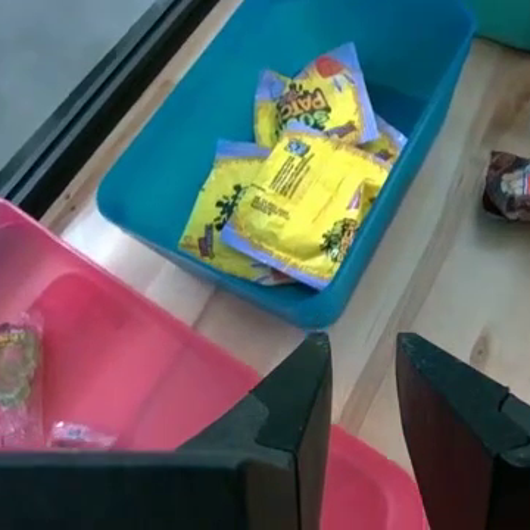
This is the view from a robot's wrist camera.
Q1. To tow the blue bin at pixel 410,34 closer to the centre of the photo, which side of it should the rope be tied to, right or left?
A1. left

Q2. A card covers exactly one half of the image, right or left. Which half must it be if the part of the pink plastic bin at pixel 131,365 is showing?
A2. right

